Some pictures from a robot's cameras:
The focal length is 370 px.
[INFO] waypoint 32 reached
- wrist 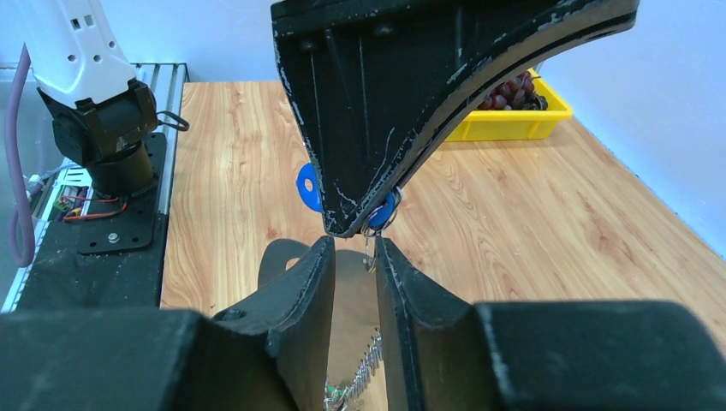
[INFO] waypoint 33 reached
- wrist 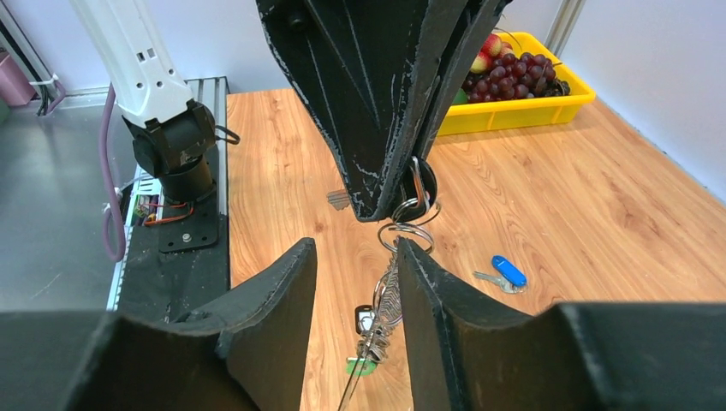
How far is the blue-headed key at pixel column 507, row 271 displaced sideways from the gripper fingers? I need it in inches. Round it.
7 in to the right
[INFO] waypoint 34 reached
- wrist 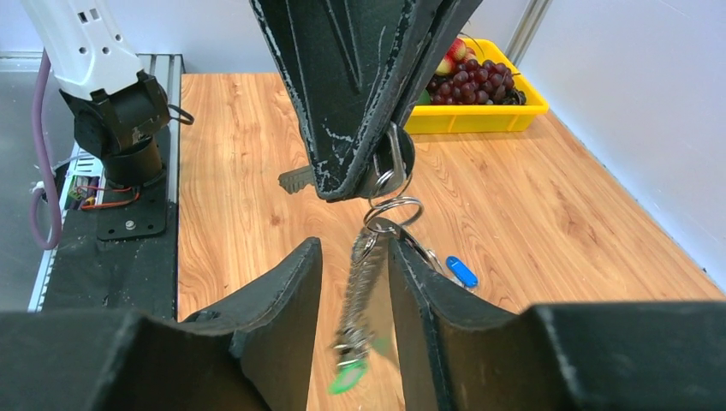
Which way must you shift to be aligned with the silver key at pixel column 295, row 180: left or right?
left
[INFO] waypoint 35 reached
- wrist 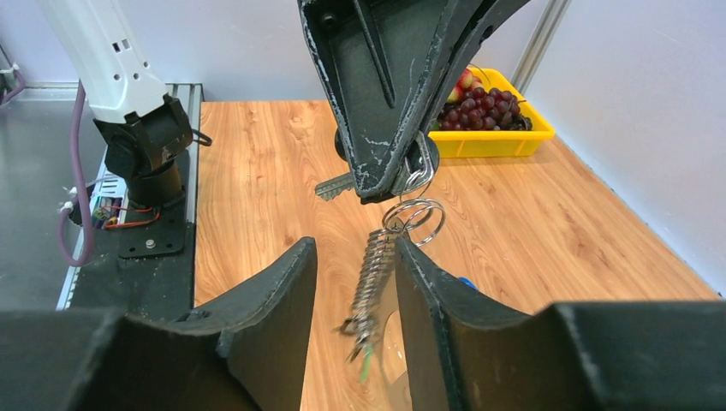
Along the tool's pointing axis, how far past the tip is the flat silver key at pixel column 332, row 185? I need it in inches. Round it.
1 in
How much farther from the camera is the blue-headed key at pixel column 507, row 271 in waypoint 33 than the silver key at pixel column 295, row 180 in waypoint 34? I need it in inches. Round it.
12 in
